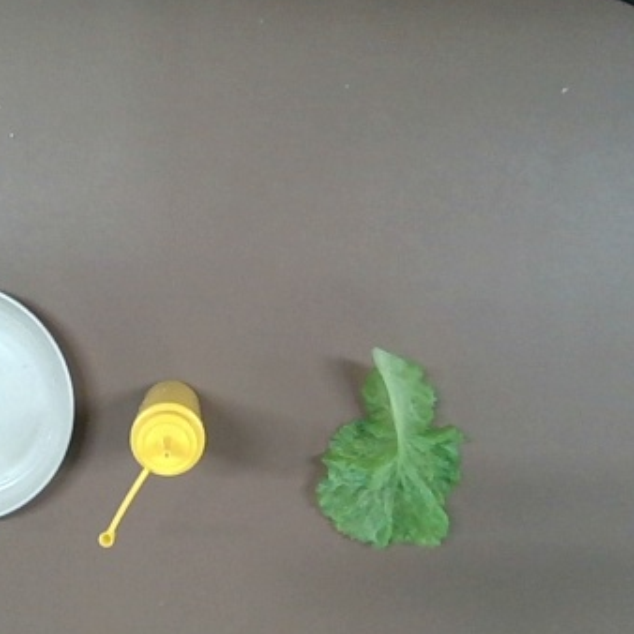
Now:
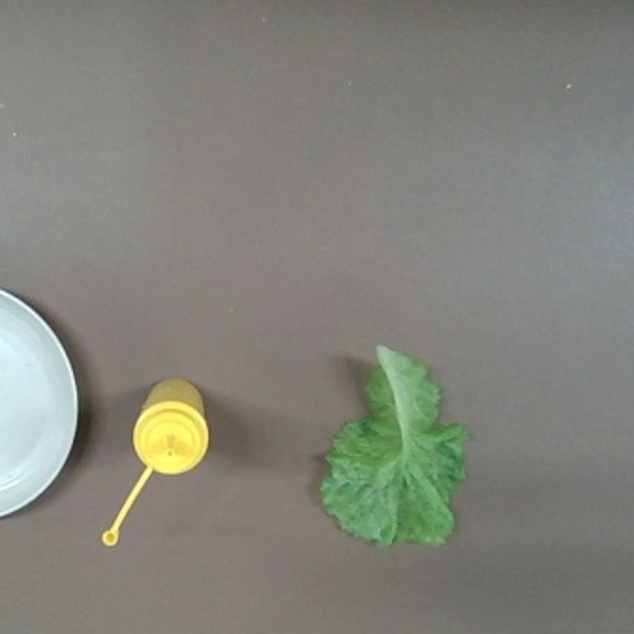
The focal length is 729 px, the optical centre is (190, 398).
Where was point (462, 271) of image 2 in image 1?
[458, 273]
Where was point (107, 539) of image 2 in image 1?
[104, 540]
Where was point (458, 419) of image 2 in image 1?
[454, 421]
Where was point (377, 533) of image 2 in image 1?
[373, 535]
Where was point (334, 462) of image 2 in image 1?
[330, 464]
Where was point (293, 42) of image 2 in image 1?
[290, 44]
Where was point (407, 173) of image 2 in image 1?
[404, 176]
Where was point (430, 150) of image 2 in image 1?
[427, 153]
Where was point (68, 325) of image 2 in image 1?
[64, 326]
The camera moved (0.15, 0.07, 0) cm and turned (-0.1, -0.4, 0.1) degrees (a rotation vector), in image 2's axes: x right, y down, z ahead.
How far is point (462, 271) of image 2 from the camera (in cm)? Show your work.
Same point in image 1: (458, 273)
Lens distortion: small
With the camera's turn undone = (458, 273) rotated by (0.1, 0.4, -0.1) degrees = (464, 271)
Disparity in x = 464 - 462 = 2 px, too small to triangulate
Depth ≈ 57.6 cm
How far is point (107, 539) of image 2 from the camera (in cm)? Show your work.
Same point in image 1: (104, 540)
Lens distortion: small
With the camera's turn undone = (104, 540) rotated by (0.1, 0.4, -0.1) degrees = (109, 539)
Disparity in x = 109 - 107 = 2 px, too small to triangulate
Depth ≈ 54.1 cm
